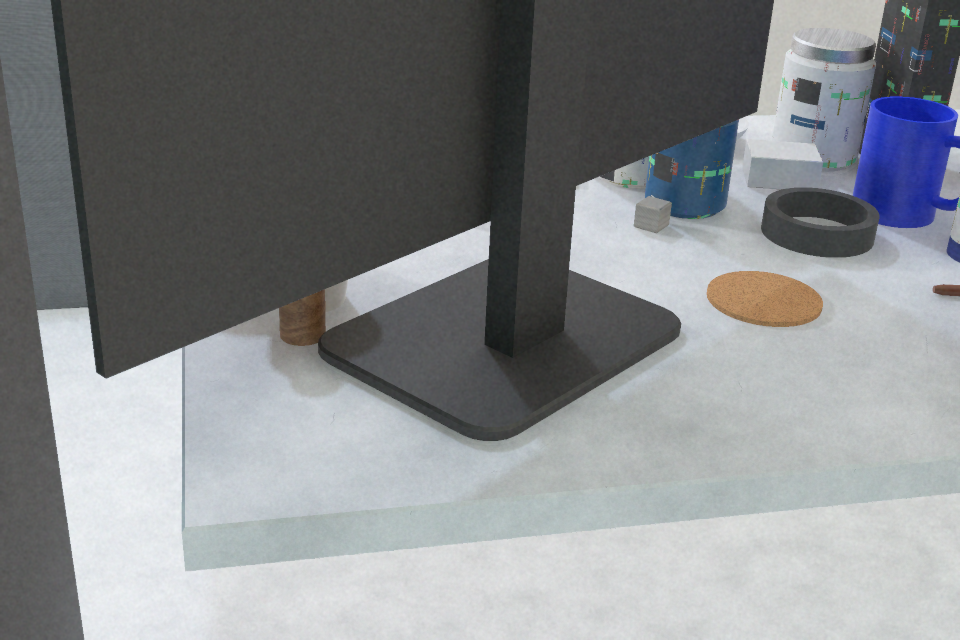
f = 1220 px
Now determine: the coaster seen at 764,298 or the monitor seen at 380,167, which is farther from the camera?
coaster

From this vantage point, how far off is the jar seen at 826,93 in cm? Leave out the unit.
113.1

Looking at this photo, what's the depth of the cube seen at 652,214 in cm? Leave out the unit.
101.8

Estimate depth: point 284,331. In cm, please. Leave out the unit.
82.8

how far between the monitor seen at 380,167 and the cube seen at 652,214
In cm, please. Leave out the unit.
38.8

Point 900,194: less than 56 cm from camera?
no

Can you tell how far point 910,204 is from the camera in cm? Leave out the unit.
104.6

